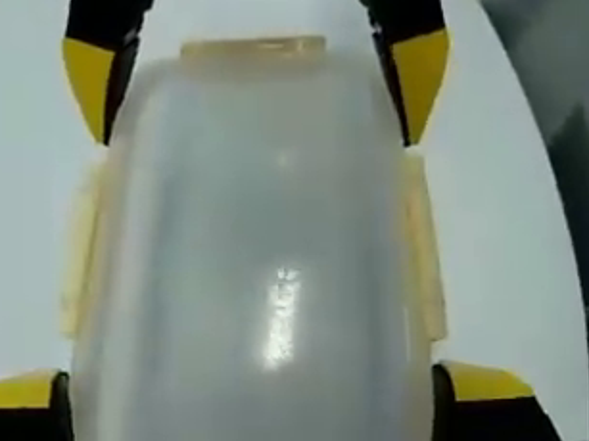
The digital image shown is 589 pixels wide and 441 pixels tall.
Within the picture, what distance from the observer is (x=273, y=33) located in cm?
26.1

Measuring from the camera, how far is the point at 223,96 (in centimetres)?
21.5

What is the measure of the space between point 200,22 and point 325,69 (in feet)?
0.375

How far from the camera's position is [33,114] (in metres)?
0.234

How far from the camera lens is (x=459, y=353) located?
0.178 m

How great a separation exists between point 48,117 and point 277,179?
167 millimetres

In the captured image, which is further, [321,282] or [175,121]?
[175,121]

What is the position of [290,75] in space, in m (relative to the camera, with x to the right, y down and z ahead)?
(-0.001, -0.081, 0.219)

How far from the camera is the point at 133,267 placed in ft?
0.582

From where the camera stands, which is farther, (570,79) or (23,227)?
(570,79)

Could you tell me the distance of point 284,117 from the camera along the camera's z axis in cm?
21.1

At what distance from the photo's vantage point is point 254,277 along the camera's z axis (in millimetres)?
179

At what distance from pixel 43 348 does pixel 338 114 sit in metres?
0.200

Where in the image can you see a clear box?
[261,298]

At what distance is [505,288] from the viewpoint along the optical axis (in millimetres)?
190

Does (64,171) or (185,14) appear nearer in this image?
(64,171)

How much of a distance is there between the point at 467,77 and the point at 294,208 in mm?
158

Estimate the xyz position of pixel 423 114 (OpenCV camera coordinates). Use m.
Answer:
(0.048, -0.038, 0.142)
